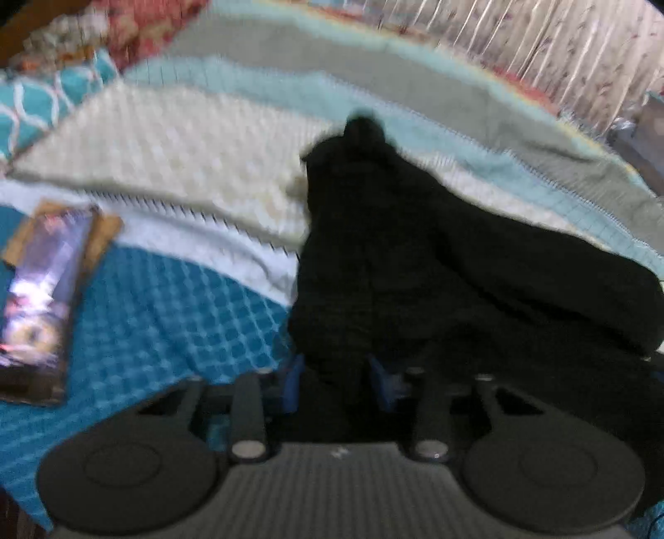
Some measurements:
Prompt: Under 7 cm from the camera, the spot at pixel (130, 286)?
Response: no

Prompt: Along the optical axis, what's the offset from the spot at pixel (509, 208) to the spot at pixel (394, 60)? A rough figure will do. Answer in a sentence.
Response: The spot at pixel (394, 60) is 12 cm farther back.

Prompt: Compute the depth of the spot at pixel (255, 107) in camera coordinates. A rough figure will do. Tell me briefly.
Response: 38 cm.

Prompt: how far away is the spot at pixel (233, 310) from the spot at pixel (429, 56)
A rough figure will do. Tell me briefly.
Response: Around 68 cm.

